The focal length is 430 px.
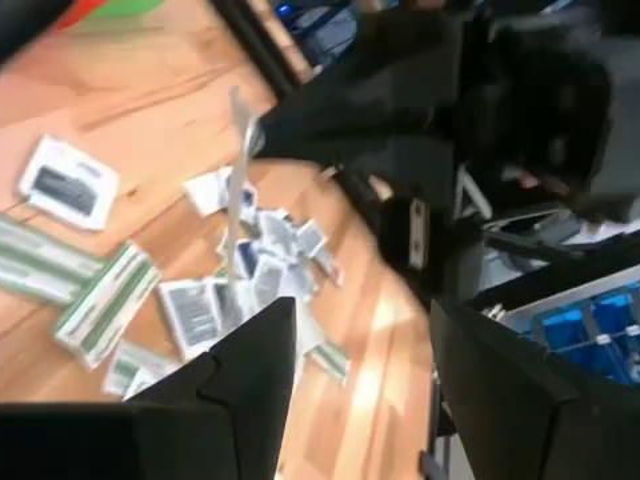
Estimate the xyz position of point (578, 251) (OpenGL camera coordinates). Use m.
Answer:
(0.353, -0.016, -0.583)

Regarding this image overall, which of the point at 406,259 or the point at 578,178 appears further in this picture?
the point at 406,259

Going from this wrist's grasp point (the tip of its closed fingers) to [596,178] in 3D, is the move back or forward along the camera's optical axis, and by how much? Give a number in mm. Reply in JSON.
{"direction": "forward", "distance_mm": 31}

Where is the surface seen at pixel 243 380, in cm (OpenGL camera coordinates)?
(-1.1, -2.1, -6.4)

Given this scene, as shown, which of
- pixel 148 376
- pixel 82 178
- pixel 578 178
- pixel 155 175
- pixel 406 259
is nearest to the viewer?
pixel 578 178

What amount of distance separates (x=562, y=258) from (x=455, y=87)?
0.53 meters

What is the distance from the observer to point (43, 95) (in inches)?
11.71

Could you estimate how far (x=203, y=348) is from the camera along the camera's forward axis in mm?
310

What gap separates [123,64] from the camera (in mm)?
374

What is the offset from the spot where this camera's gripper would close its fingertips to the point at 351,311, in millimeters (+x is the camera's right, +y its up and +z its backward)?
(24, -63, -393)

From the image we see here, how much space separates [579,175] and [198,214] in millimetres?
294

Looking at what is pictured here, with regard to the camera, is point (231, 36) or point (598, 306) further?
point (598, 306)

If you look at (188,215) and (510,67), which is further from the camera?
(188,215)

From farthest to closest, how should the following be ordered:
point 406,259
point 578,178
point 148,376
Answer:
point 148,376
point 406,259
point 578,178

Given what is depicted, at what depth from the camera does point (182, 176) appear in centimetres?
37.3

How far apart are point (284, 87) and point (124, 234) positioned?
358mm

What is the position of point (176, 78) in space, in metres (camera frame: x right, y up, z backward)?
(-0.142, 0.160, -0.428)

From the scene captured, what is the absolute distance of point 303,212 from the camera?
1.682 ft

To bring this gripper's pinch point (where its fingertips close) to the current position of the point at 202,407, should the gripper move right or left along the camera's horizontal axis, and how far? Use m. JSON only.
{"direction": "left", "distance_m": 0.027}

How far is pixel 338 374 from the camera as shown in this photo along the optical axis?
43.0 cm

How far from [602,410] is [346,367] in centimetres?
40.8

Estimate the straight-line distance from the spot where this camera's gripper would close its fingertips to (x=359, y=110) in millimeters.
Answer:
82

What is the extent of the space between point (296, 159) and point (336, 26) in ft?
10.14

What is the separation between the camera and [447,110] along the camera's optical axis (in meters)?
0.17

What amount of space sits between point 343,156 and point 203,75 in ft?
1.20

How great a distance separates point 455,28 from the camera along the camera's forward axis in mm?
144

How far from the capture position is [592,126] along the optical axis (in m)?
0.14
